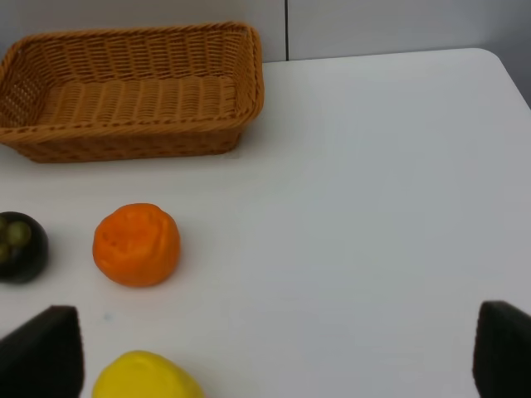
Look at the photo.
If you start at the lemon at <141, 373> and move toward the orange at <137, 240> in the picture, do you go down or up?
up
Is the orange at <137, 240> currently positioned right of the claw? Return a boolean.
false
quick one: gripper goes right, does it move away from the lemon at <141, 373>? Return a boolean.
true
